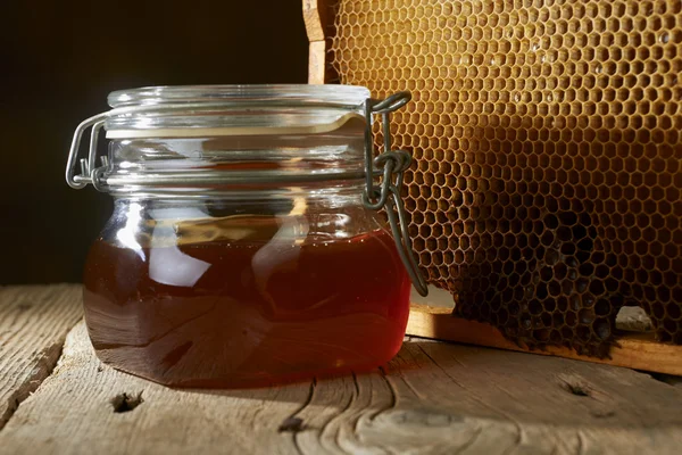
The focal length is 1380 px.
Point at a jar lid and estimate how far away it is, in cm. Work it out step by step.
Location: (231, 109)
Edges: (108, 114), (367, 98)
Span in the image = sqrt((367 - 108)**2 + (114 - 98)**2) = 259 px
Actual span ~ 8.5 cm
Depth = focal length * actual span / span in the image = 1380 * 8.5 / 259 = 45.3 cm
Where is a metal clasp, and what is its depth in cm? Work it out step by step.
Location: (390, 181)
Edges: (376, 101), (422, 295)
Span in the image = sqrt((422 - 376)**2 + (295 - 101)**2) = 199 px
Actual span ~ 6.7 cm
Depth = focal length * actual span / span in the image = 1380 * 6.7 / 199 = 46.5 cm
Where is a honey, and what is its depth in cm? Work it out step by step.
Location: (248, 308)
Edges: (86, 313), (407, 302)
Span in the image = sqrt((407 - 86)**2 + (313 - 302)**2) = 321 px
Actual span ~ 10.3 cm
Depth = focal length * actual span / span in the image = 1380 * 10.3 / 321 = 44.3 cm
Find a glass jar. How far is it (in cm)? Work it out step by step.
Location: (244, 236)
Edges: (67, 181), (415, 266)
Span in the image = sqrt((415 - 67)**2 + (266 - 181)**2) = 358 px
Actual span ~ 11.6 cm
Depth = focal length * actual span / span in the image = 1380 * 11.6 / 358 = 44.7 cm
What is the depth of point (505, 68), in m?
0.495
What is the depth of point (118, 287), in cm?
45.0
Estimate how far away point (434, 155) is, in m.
0.515
